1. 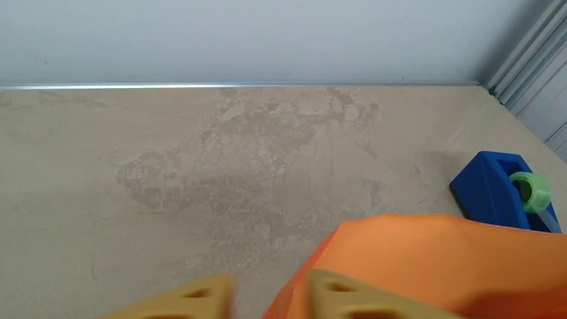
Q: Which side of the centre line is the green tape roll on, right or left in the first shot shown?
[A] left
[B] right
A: [B]
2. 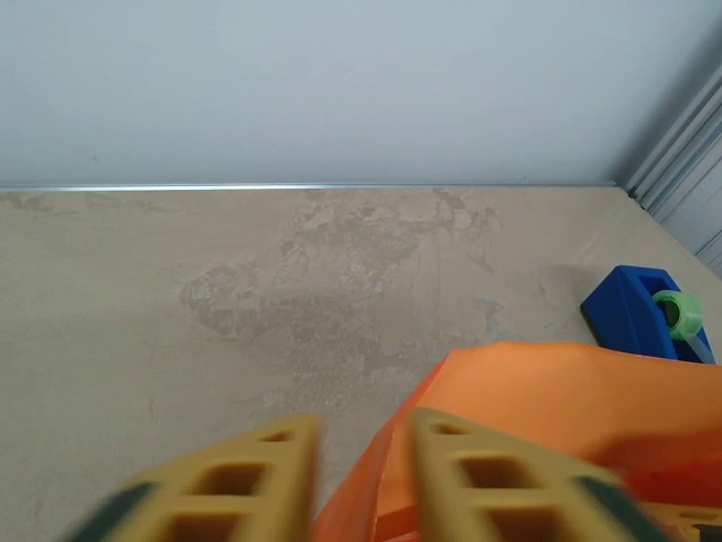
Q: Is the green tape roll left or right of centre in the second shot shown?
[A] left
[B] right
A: [B]
